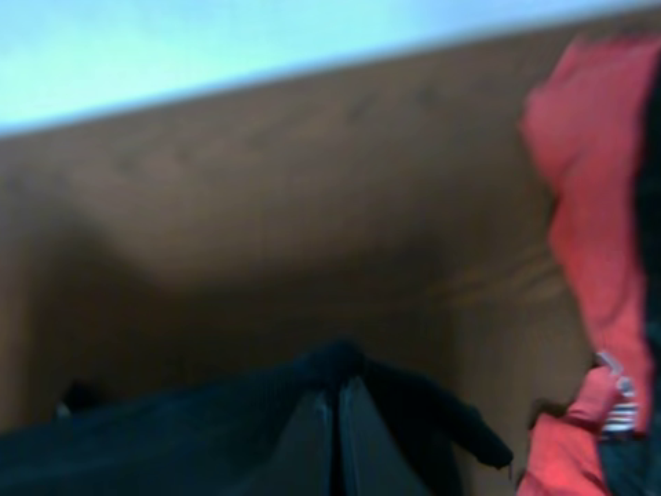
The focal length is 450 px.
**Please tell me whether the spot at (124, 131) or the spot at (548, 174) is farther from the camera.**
the spot at (124, 131)

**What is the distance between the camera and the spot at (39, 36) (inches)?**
21.7 inches

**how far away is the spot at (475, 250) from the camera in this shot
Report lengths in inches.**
18.6 inches

